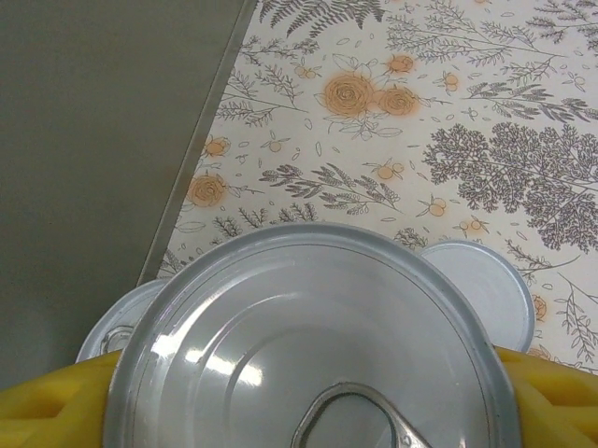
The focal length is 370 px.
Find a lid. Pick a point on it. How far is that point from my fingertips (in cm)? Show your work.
Where the fingertips would meet: pixel (306, 362), depth ≈ 9.3 cm
Lid: pixel (293, 317), depth ≈ 7.6 cm
Ahead = object depth - fingertip depth = 7.6 - 9.3 = -1.7 cm
Right of the fingertips ≈ -0.3 cm
Down from the fingertips ≈ -1.6 cm
Distance = √(ahead² + right² + down²) = √((-1.7)² + (-0.3)² + (-1.6)²) = 2.4 cm
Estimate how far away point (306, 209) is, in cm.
27.7
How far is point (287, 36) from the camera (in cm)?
33.0
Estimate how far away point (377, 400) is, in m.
0.069
